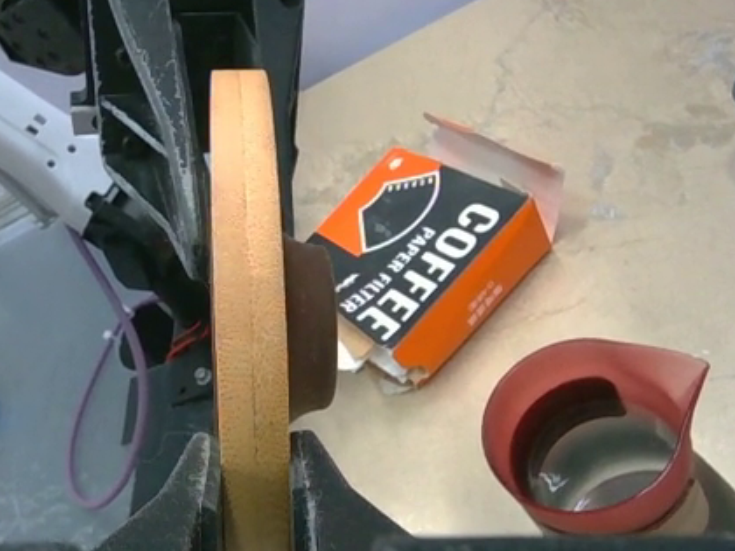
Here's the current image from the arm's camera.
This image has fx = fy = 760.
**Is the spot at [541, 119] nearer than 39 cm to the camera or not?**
no

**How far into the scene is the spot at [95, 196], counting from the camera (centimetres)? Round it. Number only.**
51

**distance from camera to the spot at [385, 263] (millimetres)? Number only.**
475

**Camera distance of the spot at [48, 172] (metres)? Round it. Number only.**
0.50

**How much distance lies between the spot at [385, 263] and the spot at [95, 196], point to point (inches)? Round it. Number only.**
8

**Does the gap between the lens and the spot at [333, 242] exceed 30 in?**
no

